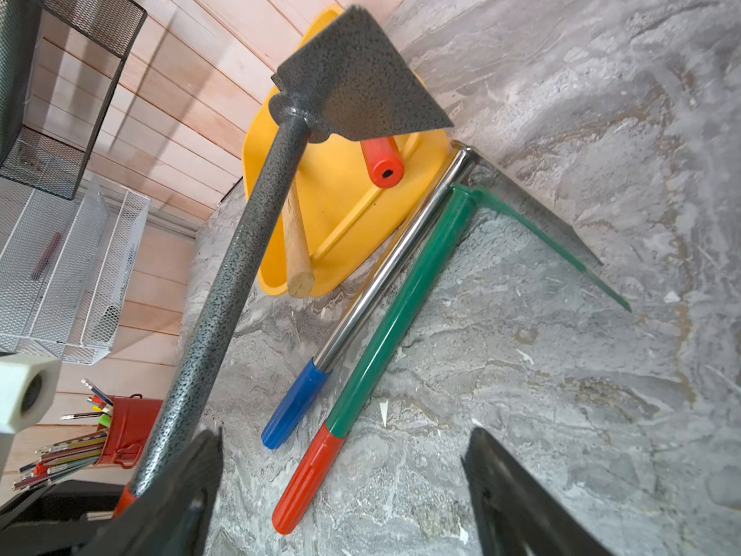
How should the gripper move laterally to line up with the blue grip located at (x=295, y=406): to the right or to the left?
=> Left
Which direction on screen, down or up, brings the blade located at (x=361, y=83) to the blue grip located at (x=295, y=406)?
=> Down
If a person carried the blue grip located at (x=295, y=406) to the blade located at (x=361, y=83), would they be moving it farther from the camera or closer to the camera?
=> Closer
